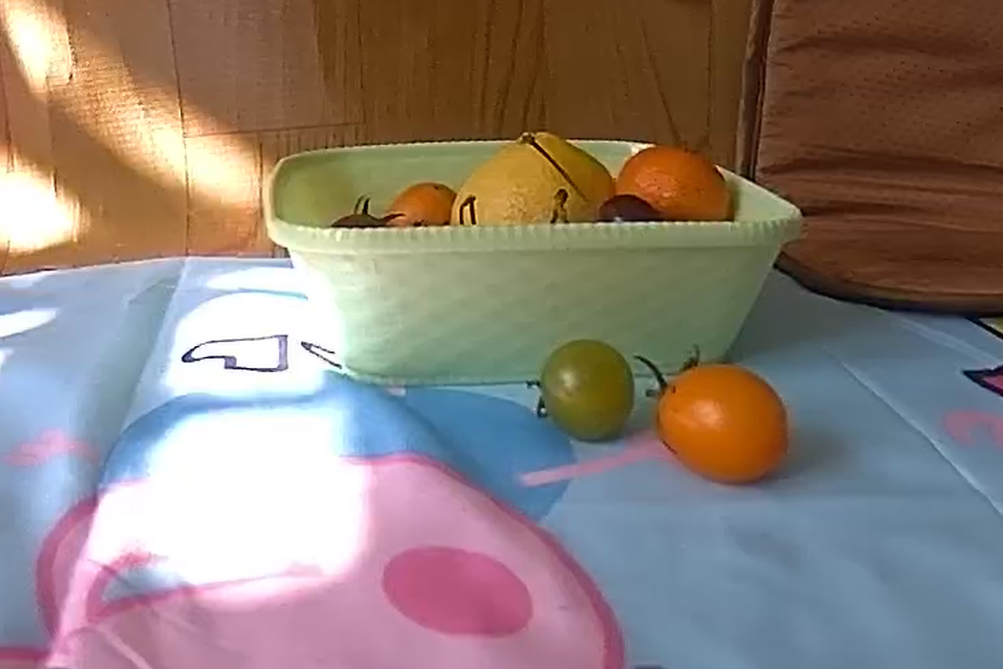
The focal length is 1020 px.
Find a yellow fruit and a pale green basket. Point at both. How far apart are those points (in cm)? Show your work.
Yellow fruit: pixel (535, 178), depth ≈ 36.3 cm
Pale green basket: pixel (445, 303), depth ≈ 30.4 cm
Gap across the image ≈ 6.8 cm
Depth gap = 36.3 - 30.4 = 5.9 cm
Total distance = √(gap across the image² + depth gap²) = √(6.8² + 5.9²) = 9.0 cm
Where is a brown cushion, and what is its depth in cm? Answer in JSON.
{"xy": [992, 43], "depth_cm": 45.0}
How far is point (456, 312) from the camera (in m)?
0.31
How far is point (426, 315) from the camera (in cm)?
30.8
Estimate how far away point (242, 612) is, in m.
0.22
